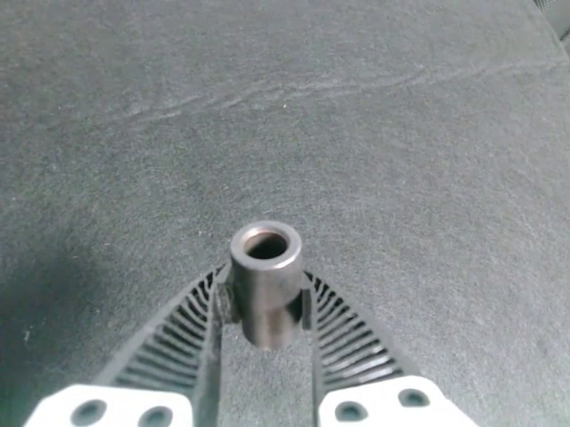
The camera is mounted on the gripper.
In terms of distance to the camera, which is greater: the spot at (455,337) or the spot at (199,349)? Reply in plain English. It would be the spot at (455,337).
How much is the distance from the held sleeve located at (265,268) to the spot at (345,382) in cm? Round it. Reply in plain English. 4 cm
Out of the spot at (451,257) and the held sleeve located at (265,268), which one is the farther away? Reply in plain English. The spot at (451,257) is the more distant one.
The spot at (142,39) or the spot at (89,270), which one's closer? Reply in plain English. The spot at (89,270) is closer.
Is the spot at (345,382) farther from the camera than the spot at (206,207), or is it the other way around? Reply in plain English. It would be the spot at (206,207).
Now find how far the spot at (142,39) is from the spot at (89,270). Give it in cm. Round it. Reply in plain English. Approximately 15 cm.
